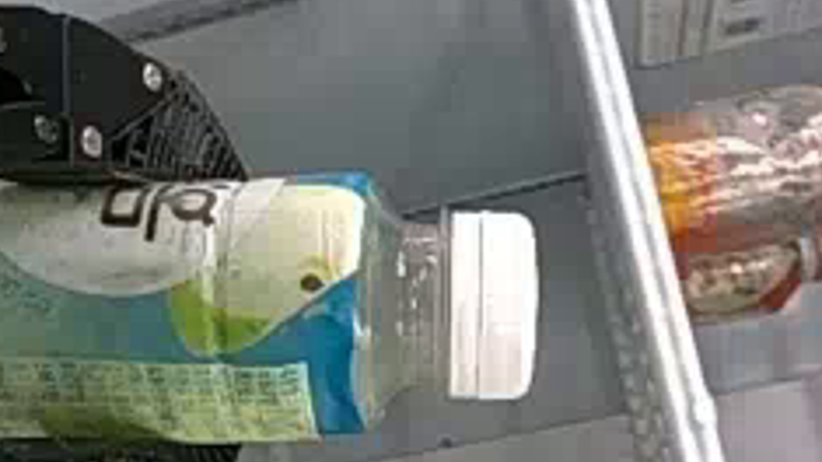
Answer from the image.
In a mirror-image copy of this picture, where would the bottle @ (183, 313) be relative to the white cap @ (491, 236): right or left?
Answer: right
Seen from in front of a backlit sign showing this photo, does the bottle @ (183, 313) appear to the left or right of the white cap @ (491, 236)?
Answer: left
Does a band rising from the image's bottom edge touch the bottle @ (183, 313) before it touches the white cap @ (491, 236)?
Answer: yes
